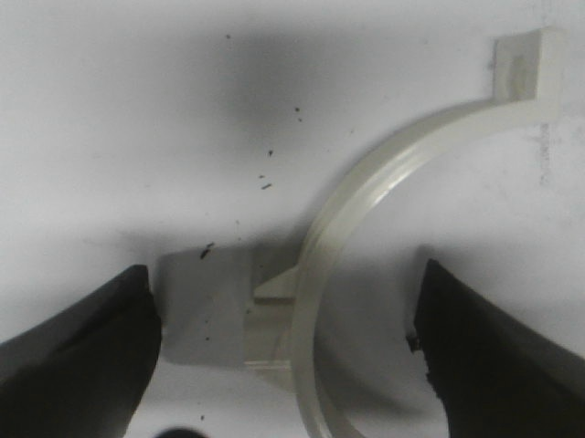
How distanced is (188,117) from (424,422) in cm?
11.3

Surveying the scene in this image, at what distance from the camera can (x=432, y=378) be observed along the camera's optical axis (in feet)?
0.378

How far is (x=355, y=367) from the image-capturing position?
0.435 feet

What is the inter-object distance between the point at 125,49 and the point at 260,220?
57mm

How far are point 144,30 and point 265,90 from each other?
3.4 cm

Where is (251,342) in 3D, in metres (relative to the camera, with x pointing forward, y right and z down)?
(0.117, -0.011, 0.038)

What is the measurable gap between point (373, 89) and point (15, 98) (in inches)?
3.70

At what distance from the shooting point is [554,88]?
112 mm

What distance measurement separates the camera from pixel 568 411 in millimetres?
65

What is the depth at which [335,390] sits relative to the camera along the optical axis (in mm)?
134

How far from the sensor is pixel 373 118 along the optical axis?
0.397 ft

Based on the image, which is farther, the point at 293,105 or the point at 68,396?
the point at 293,105

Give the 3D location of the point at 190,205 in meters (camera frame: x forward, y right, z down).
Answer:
(0.124, -0.028, 0.002)

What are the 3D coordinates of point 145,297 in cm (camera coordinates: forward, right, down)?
(11.5, -3.8, 2.5)

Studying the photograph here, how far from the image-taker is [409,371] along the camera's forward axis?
0.133m

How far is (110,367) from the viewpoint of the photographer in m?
0.095

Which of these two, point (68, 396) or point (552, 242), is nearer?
point (68, 396)

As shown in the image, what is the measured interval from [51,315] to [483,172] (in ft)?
0.417

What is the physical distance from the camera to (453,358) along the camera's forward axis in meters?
0.104

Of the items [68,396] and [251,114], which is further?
[251,114]

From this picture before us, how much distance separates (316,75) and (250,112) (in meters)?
0.020
